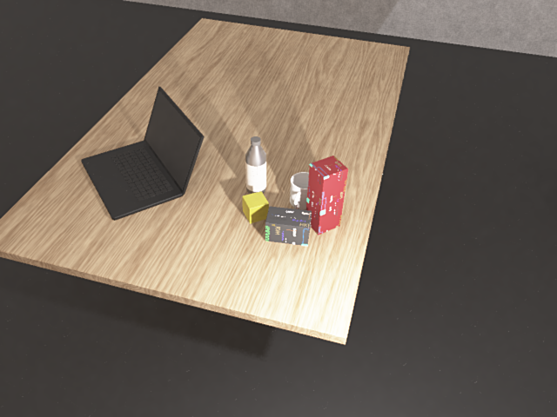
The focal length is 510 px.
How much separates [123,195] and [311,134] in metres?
0.69

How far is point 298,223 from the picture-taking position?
138.6 cm

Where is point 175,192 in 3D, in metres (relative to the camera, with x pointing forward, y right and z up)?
(1.563, -0.316, 0.049)

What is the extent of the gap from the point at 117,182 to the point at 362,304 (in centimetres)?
107.7

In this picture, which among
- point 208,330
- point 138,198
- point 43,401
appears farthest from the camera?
point 208,330

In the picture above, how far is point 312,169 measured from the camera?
1351 millimetres

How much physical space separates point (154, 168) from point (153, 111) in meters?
0.20

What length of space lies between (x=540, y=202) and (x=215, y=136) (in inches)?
67.76

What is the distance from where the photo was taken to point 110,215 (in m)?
1.48

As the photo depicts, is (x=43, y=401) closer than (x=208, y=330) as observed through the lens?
Yes

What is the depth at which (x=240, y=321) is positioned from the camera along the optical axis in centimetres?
199.4

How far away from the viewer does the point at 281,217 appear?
1402 mm

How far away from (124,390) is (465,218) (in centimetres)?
169.3

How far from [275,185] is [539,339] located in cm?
121.5

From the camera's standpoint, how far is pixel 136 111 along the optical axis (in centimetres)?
191.7

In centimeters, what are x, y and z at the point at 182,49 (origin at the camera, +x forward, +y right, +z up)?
(230.4, -43.4, 71.7)

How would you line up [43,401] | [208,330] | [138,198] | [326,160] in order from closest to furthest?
1. [326,160]
2. [138,198]
3. [43,401]
4. [208,330]

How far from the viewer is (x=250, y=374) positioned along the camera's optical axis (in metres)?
1.83

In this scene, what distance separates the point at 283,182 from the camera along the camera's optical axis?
5.335 feet

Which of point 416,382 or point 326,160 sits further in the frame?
point 416,382

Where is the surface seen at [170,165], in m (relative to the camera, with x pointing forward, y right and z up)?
(1.617, -0.343, 0.136)

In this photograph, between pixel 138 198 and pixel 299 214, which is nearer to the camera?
pixel 299 214

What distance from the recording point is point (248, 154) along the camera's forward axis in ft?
4.90
